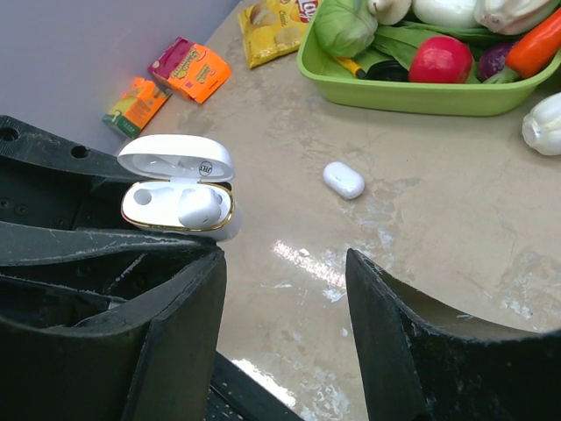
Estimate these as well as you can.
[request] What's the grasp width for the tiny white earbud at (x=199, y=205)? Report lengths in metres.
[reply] 0.018 m
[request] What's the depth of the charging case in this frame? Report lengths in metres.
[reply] 0.150 m
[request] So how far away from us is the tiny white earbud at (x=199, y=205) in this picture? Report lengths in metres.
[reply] 0.144 m
